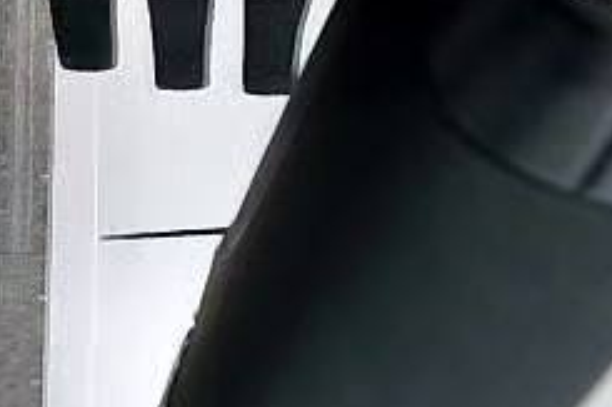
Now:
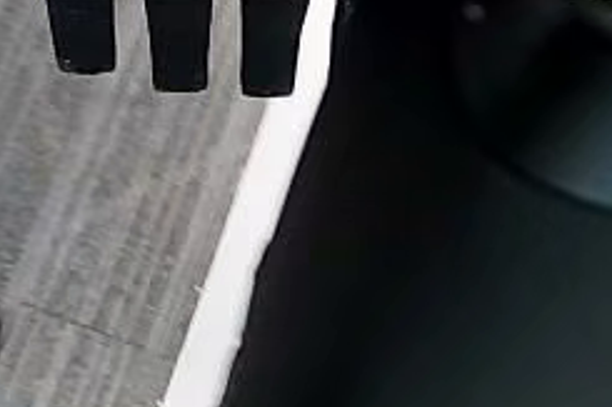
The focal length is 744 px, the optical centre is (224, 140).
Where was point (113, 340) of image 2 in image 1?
out of view
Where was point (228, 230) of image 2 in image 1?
[56, 111]
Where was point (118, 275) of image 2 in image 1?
out of view
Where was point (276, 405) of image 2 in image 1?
on the gripper
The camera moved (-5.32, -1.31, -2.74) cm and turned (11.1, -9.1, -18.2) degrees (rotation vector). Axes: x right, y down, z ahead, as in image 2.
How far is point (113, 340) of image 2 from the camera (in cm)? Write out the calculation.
In image 1: out of view, so can't triangulate
Estimated depth ≈ 64.8 cm
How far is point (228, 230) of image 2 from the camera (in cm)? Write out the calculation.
In image 1: (56, 111)
Lens distortion: small
With the camera's turn undone = (56, 111) rotated by (-11.1, 9.1, 18.2) degrees = (169, 221)
Parallax in x = 169 - 228 = -59 px
Pixels from centre = 169 - 224 = -55 px
Depth = (focal length × move right - pixels from centre × move ahead) / parallax = (744 × (-5.32) - (-55) × (-2.74)) / (-59) = (-3958.08 - 150.7) / (-59) = -4108.78 / (-59) = 69.6 cm
